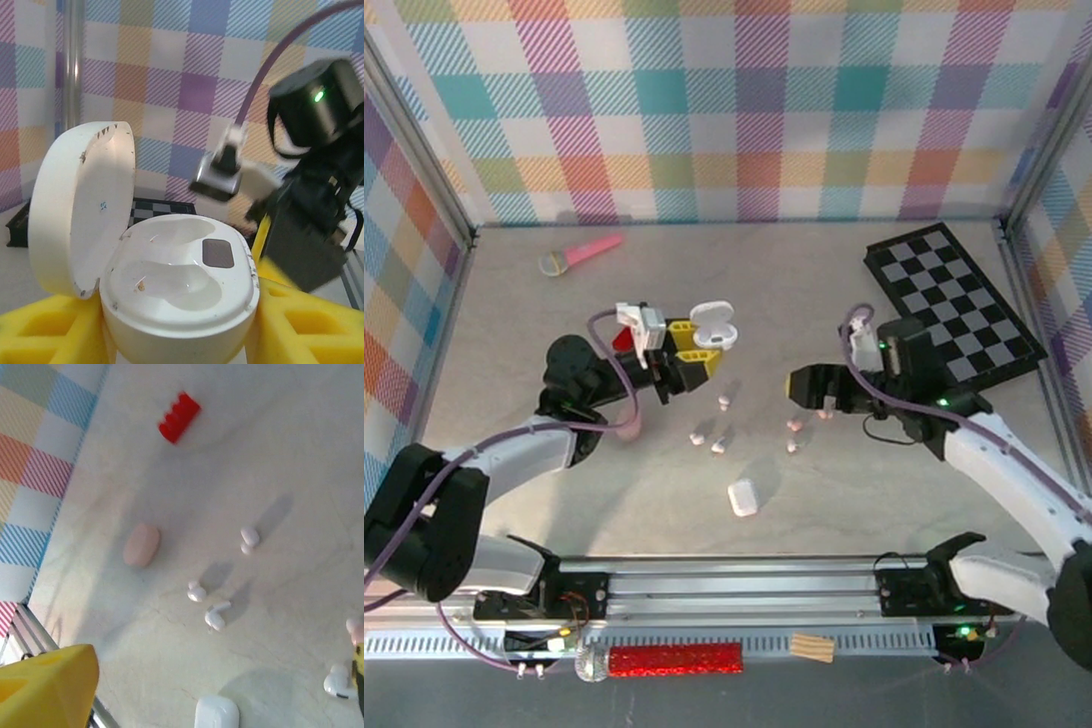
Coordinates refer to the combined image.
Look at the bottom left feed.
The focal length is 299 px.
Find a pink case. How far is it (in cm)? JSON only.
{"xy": [141, 544], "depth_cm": 37.9}
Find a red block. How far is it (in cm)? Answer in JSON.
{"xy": [179, 417], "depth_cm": 40.3}
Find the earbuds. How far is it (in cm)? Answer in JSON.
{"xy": [217, 614], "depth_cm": 30.0}
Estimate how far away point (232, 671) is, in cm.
28.0
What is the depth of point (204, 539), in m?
0.34
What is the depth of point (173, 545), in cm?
37.6
